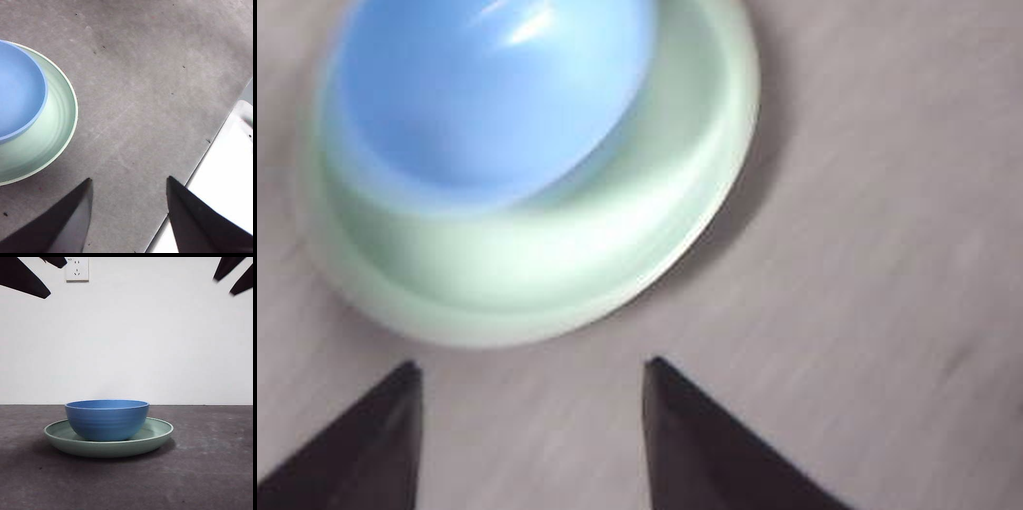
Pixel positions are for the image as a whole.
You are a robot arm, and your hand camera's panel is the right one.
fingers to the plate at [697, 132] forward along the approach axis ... 24 cm.
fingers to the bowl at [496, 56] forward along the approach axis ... 29 cm.
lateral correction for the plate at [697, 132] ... 7 cm to the right.
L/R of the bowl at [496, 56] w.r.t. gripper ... Left.
